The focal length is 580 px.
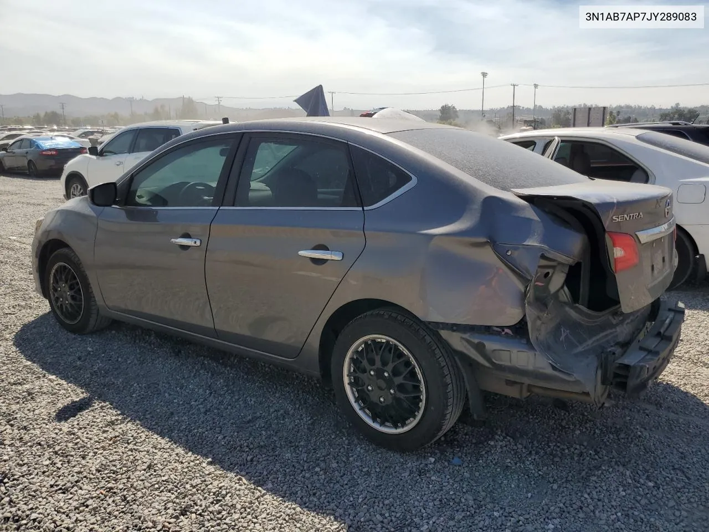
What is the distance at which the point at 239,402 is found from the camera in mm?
3592

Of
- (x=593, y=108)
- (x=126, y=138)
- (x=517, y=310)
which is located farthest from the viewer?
(x=593, y=108)

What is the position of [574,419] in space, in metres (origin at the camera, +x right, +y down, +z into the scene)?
(1.28, 0.89, 3.34)

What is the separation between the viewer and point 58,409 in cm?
349

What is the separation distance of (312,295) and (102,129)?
4515 centimetres

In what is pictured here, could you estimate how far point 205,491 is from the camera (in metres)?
2.74

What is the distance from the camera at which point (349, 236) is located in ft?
9.75

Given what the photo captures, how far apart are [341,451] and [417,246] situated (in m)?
1.18

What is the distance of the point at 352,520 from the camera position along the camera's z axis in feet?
8.36

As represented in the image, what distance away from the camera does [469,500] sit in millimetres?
2650

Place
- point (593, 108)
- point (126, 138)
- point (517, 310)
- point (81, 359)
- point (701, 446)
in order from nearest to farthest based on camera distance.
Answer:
1. point (517, 310)
2. point (701, 446)
3. point (81, 359)
4. point (126, 138)
5. point (593, 108)

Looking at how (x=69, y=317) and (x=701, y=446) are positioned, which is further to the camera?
(x=69, y=317)

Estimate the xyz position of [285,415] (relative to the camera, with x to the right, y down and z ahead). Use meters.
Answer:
(-0.41, 0.89, 3.43)

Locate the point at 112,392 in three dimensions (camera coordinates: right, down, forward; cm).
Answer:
(-157, 81, 372)

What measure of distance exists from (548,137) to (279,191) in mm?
3993

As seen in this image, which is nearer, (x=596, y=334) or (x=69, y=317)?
(x=596, y=334)

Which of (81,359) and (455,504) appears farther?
(81,359)

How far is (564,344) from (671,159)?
3.74m

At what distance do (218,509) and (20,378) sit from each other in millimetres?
2129

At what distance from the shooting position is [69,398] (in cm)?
362

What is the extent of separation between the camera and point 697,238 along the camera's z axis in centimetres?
538

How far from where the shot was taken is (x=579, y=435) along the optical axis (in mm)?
3178

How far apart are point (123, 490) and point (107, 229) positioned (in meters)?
2.12
